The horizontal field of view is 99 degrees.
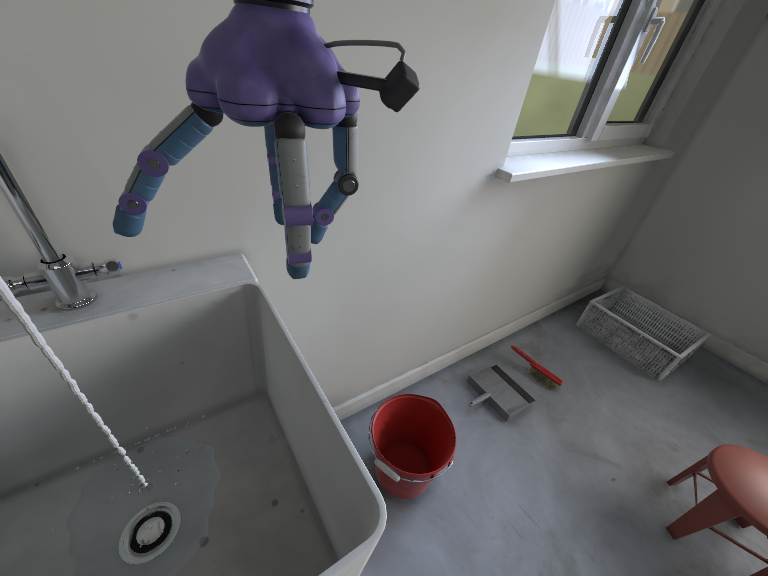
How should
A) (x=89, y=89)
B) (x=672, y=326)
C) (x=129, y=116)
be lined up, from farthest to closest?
(x=672, y=326) → (x=129, y=116) → (x=89, y=89)

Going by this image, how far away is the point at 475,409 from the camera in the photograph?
1463 millimetres

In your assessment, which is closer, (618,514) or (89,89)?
(89,89)

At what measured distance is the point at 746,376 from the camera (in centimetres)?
181.2

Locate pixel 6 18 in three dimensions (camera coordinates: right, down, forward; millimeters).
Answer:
(-454, -324, 395)

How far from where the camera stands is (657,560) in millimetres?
1076

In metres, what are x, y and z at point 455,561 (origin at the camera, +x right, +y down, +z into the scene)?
(0.222, 0.847, 1.018)

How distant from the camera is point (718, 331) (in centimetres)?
190.7

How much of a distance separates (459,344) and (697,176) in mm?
1637

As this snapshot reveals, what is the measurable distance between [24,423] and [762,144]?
9.184 ft

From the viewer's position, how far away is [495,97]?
0.879 metres

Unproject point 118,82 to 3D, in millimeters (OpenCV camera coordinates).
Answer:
(-385, -298, 476)

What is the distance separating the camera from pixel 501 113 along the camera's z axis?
0.923 meters

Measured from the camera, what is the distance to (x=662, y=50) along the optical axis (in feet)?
10.080

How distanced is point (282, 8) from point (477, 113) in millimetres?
773

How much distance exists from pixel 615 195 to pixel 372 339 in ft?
4.781

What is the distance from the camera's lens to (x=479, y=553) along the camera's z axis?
104.1 centimetres

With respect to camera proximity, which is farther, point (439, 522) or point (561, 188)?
point (561, 188)

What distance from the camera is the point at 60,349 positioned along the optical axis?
1.694 ft

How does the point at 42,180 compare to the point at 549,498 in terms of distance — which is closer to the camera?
the point at 42,180

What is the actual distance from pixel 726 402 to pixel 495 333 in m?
1.174

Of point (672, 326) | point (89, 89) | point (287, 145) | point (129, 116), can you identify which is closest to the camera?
point (287, 145)

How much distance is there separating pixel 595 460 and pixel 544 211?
1.033 m
